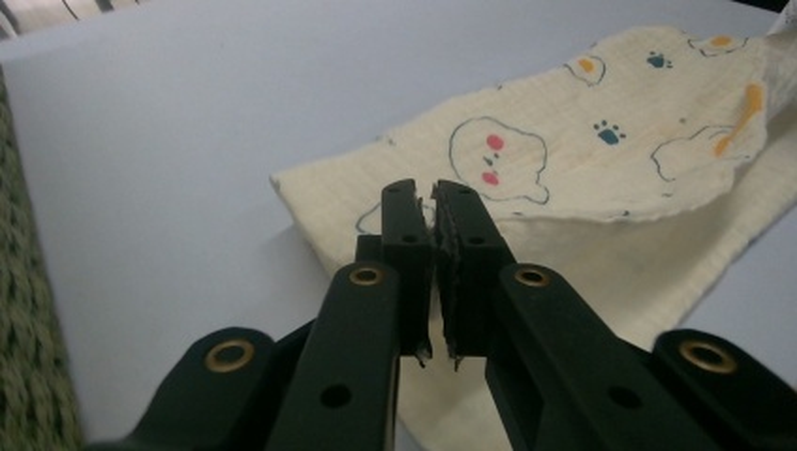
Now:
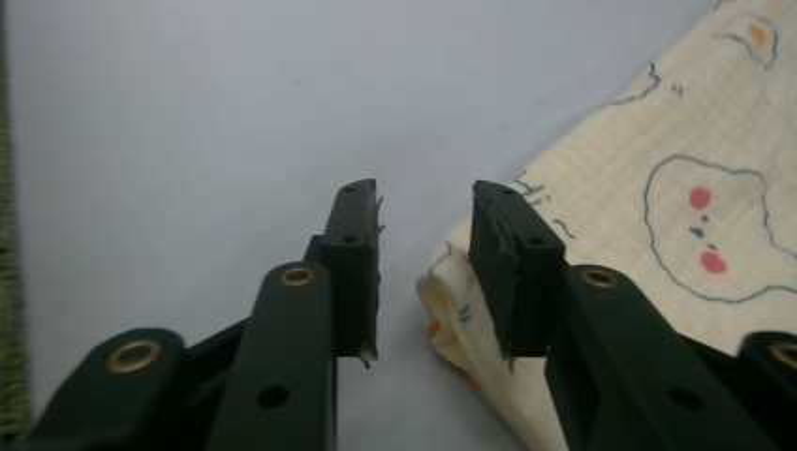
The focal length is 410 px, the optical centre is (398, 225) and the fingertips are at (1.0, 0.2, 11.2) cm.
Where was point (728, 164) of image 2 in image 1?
[523, 129]
